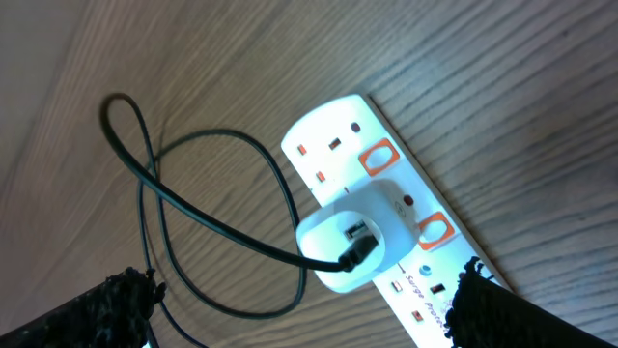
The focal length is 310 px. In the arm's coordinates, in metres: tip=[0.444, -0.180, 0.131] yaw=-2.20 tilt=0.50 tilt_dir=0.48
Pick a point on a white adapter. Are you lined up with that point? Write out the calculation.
White adapter: at (368, 213)
Going straight down, the gripper lands at: (373, 210)
Error right in the image ≈ -0.002 m
Error up in the image ≈ -0.002 m
Image right, in the arm's axes = (cos(yaw), sin(yaw)) = (cos(-2.20), sin(-2.20)) = (-0.589, -0.808)
Image up, in the arm's axes = (-sin(yaw), cos(yaw)) = (0.808, -0.589)
Move = error right × image right + error up × image up = -0.002 × (-0.589, -0.808) + (-0.002) × (0.808, -0.589) = (0.000, 0.003) m
Target = tip + move = (0.444, -0.180) + (0.000, 0.003) = (0.444, -0.177) m
Length of the move = √(0.000² + 0.003²) = 0.003 m
Lined up (within 0.02 m)? 0.003 < 0.02, so yes
